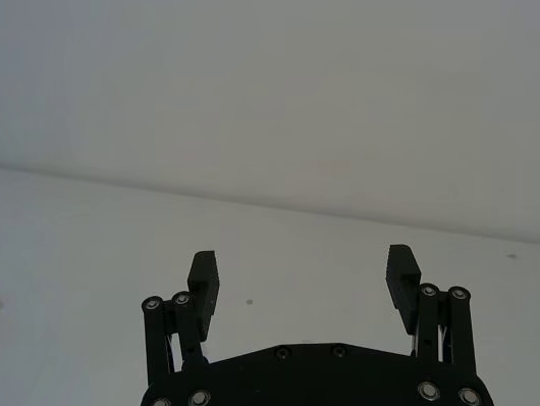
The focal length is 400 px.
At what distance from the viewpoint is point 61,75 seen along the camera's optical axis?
0.48m

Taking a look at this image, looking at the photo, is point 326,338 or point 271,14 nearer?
point 326,338

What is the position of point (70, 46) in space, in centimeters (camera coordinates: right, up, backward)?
(-22.1, 17.4, -45.3)

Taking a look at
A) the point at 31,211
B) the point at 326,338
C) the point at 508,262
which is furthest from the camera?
the point at 31,211

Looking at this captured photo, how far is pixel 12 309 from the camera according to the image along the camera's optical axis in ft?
1.18

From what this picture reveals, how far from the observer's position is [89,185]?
0.55m

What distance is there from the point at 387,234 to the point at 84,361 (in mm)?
297

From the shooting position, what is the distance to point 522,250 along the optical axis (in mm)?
372

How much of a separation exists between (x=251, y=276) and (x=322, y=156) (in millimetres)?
145

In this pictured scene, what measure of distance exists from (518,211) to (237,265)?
0.28 meters

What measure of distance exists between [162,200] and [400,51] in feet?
1.04

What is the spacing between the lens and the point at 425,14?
316 mm

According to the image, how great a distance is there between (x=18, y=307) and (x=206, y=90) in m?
0.27

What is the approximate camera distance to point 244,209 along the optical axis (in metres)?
0.47

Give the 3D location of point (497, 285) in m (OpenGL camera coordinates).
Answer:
(0.197, -0.071, -0.335)

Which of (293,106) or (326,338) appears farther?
(293,106)

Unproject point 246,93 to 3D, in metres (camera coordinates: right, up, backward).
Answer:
(-0.024, 0.111, -0.408)

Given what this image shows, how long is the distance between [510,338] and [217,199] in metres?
0.34

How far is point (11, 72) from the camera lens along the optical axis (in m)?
0.51

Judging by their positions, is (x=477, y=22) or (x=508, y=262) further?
(x=508, y=262)

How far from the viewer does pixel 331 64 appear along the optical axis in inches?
14.30

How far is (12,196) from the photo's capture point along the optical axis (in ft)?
1.75

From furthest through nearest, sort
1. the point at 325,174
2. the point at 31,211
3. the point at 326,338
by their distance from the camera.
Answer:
the point at 31,211, the point at 325,174, the point at 326,338
